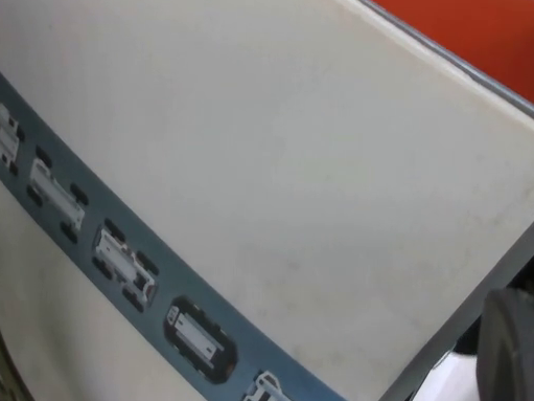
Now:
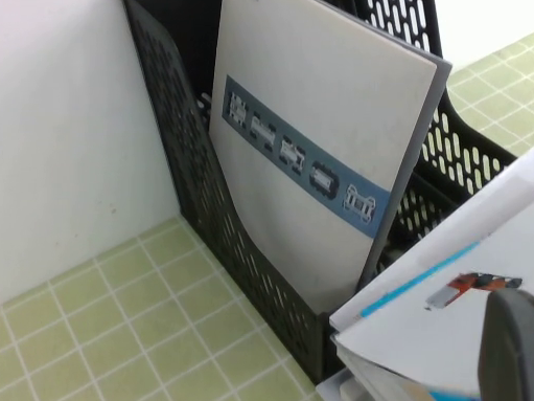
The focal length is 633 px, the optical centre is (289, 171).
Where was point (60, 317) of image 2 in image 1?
out of view
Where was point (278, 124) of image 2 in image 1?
[94, 192]
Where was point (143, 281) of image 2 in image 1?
out of view
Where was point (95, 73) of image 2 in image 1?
out of view
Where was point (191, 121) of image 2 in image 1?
out of view
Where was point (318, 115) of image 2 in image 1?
[204, 193]
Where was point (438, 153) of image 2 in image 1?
hidden
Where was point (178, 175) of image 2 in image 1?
out of view
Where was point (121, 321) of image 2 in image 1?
out of view
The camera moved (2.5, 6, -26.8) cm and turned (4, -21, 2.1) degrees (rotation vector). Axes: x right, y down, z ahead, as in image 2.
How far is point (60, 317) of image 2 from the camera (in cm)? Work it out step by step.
Match in image 1: out of view, so can't triangulate
Depth ≈ 62.6 cm
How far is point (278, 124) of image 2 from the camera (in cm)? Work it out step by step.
Match in image 1: (94, 192)
Lens distortion: small
Corrected for the turn = (94, 192) rotated by (-4, 21, -2.1) degrees = (333, 238)
Parallax in y = 238 − 124 = 114 px
Pixels from centre = 238 − 171 = 67 px
Depth = (focal length × move down − pixels from centre × move ahead) ÷ parallax = (633 × 6 − 67 × (-26.8)) ÷ 114 = (3798 − (-1795.6)) ÷ 114 = 5593.6 ÷ 114 = 49.1 cm
